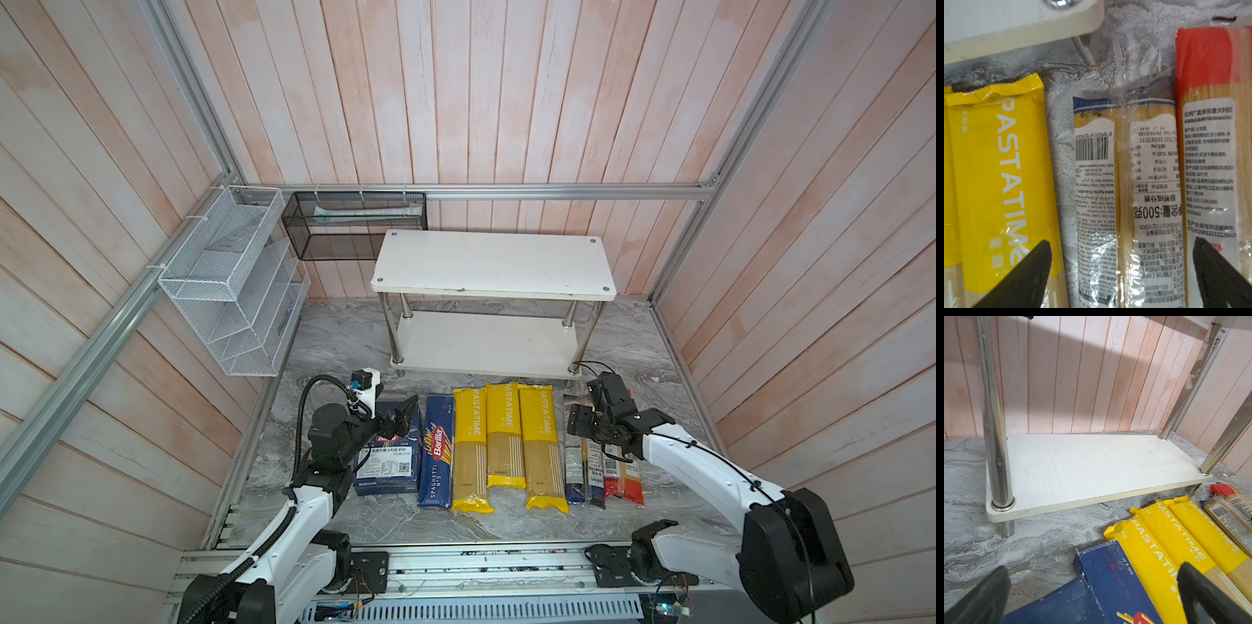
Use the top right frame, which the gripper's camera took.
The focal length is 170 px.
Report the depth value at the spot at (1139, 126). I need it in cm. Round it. 13 centimeters.
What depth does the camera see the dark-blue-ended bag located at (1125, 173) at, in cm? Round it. 13 centimeters.
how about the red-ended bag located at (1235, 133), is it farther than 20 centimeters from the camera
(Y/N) N.
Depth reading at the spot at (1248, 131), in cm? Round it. 11 centimeters.
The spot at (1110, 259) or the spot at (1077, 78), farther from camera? The spot at (1077, 78).
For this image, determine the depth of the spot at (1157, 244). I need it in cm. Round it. 12 centimeters.
